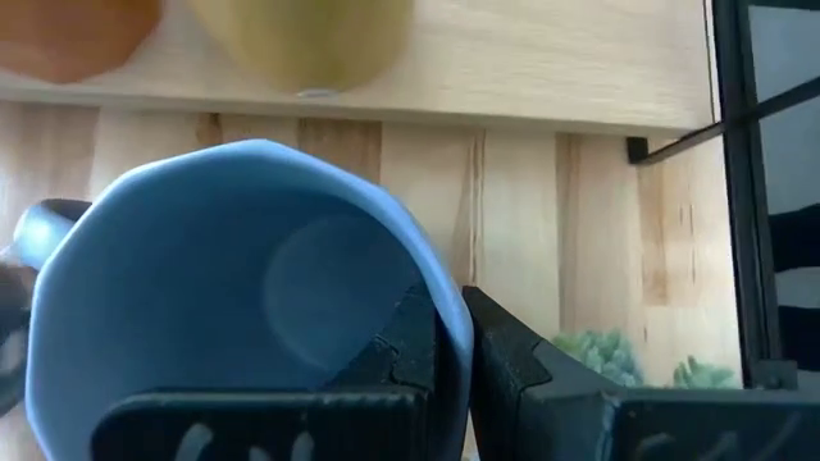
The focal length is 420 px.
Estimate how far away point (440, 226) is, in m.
0.197
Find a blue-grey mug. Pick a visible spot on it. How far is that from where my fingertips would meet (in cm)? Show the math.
Where the fingertips would meet: pixel (451, 306), depth ≈ 11.0 cm
Blue-grey mug: pixel (245, 295), depth ≈ 13.0 cm
Ahead = object depth − fingertip depth = 13.0 − 11.0 = 2.0 cm
Right of the fingertips ≈ -6.3 cm
Down from the fingertips ≈ 0.0 cm
Straight-line distance = √(ahead² + right² + down²) = √(2.0² + (-6.3)² + 0.0²) = 6.6 cm
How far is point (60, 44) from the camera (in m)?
0.133
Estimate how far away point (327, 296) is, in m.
0.138
